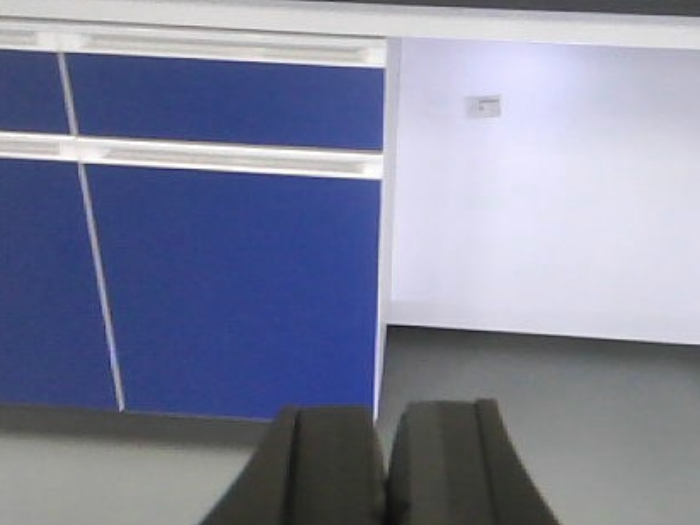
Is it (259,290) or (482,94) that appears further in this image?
(482,94)

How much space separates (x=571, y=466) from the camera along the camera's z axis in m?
1.28

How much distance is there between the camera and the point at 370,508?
9.5 centimetres

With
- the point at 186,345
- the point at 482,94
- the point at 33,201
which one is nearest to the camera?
the point at 33,201

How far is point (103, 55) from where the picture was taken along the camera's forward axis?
1.01 m

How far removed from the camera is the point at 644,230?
141.6 centimetres

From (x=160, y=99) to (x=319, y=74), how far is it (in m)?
0.20

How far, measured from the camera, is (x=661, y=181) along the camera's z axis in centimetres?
136.6

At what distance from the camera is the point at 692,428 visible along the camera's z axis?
1343 mm

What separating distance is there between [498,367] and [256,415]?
18.17 inches

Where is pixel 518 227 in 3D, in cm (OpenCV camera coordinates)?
(29.5, -6.1, 144.6)

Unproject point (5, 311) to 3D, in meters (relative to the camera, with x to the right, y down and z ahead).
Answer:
(-0.492, 0.069, 1.236)

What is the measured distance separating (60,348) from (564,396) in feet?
2.67

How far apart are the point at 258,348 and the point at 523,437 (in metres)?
0.46

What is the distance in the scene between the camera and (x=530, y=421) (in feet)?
4.49

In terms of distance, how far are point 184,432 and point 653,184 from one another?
0.86 metres

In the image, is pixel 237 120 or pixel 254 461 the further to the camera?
pixel 237 120

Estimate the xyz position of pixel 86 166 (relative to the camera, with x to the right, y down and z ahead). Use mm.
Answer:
(-338, -124, 1097)

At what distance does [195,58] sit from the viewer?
1002 mm

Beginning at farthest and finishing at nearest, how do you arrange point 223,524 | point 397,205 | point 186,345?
point 397,205 > point 186,345 > point 223,524

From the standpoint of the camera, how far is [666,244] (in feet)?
4.67

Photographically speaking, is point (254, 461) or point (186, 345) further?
point (186, 345)

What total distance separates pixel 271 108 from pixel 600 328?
81.3cm
